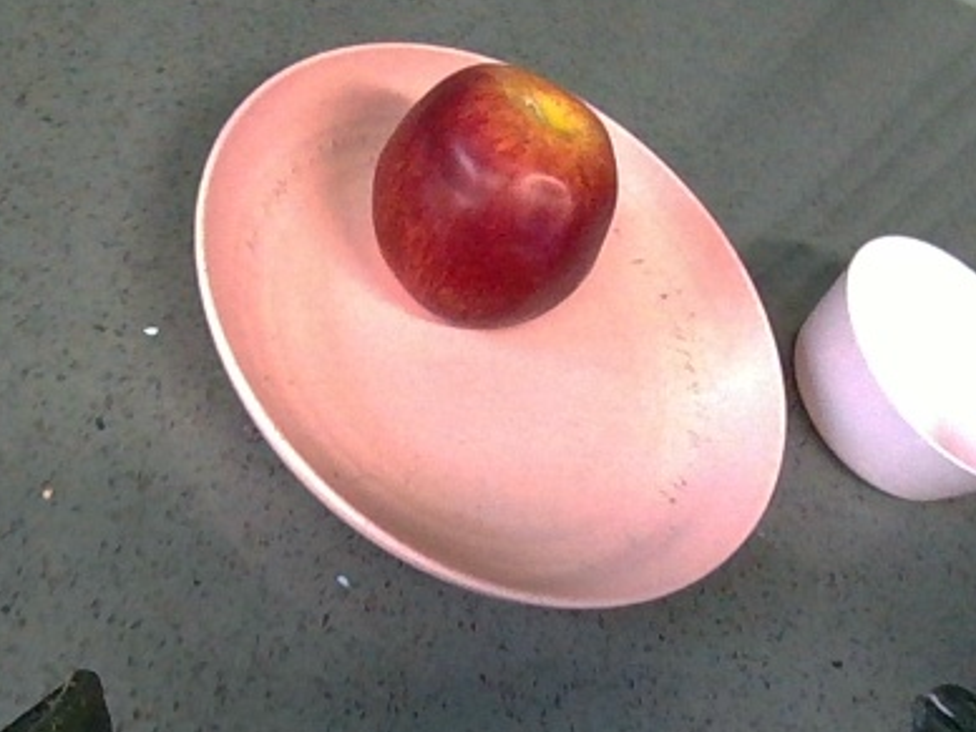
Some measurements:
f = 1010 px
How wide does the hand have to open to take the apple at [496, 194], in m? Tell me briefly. The width across the apple at [496, 194] works out to 0.076 m.
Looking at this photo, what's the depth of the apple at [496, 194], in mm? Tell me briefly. The z-distance from the camera to the apple at [496, 194] is 305 mm.
